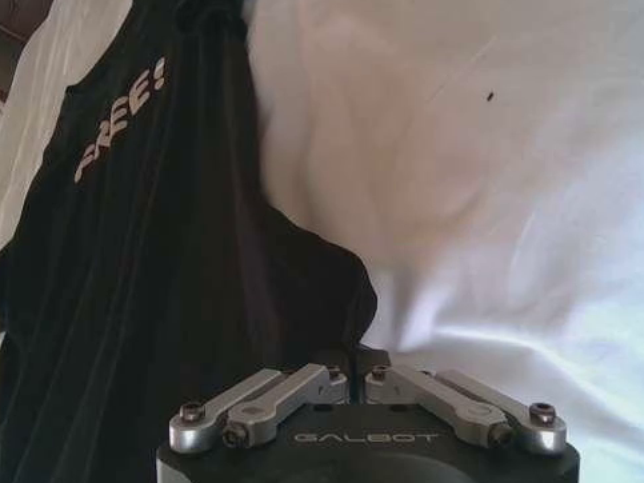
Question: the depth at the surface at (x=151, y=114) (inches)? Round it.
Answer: 20 inches

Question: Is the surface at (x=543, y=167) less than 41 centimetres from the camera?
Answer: Yes

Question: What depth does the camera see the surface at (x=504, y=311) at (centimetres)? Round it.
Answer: 21 centimetres

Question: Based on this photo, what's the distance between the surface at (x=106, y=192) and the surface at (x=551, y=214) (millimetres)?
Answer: 439 millimetres

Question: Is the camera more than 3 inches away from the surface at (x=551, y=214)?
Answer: Yes

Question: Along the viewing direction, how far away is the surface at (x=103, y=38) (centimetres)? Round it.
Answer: 77 centimetres

